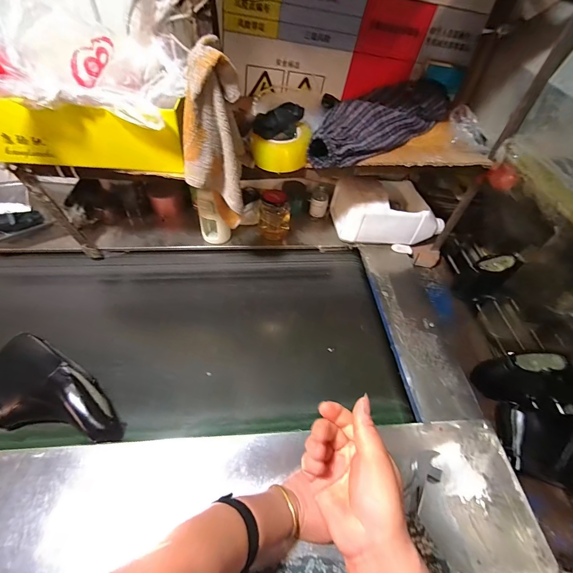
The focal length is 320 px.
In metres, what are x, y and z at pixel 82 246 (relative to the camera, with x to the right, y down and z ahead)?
(-0.509, -0.099, 0.788)

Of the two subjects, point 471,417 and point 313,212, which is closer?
point 471,417

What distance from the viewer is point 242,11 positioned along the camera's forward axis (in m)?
0.644

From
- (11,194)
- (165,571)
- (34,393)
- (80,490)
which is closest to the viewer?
(165,571)

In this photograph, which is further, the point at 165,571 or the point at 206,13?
the point at 206,13

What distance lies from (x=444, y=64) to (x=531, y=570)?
98.7 cm

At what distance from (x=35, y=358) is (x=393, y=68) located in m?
0.966

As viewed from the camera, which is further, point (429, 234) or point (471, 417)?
point (429, 234)

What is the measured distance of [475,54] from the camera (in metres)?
0.701

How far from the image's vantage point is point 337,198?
934 mm

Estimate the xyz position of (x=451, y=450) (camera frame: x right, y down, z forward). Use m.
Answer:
(0.295, 0.292, 0.564)

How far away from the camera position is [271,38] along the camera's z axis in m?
0.689

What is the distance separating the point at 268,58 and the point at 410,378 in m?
0.769

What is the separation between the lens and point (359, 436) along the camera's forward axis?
11.65 inches

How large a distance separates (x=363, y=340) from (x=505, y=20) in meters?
0.701

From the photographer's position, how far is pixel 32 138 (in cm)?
53.7

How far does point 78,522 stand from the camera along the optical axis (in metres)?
0.463

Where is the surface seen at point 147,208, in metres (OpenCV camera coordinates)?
(-0.402, -0.225, 0.912)

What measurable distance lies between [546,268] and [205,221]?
0.755 metres

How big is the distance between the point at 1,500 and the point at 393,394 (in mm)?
673

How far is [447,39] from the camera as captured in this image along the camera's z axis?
2.331ft

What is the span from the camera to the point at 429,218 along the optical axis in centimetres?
85.0

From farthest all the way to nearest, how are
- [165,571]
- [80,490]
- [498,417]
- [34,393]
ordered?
[498,417], [34,393], [80,490], [165,571]
